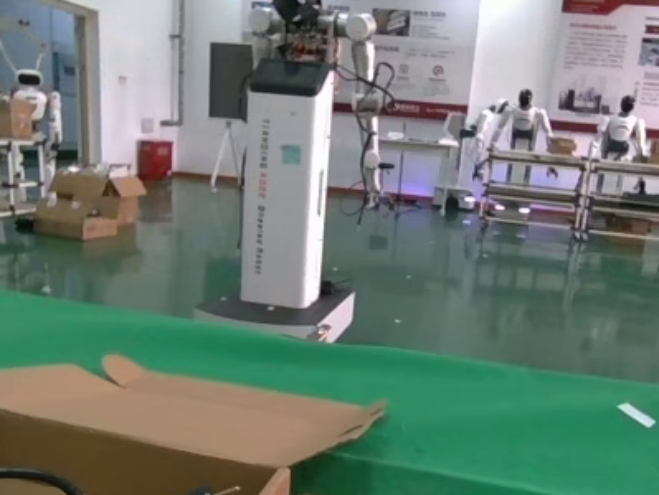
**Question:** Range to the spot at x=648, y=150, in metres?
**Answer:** 5.547

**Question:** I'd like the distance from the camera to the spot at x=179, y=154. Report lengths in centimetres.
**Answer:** 729.2

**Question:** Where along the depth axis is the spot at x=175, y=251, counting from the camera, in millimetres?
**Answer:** 4585

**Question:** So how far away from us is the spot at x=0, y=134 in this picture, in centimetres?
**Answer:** 499.8

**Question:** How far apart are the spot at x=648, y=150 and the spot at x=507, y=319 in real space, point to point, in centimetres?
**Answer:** 304.2

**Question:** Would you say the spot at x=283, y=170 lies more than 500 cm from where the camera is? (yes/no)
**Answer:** no

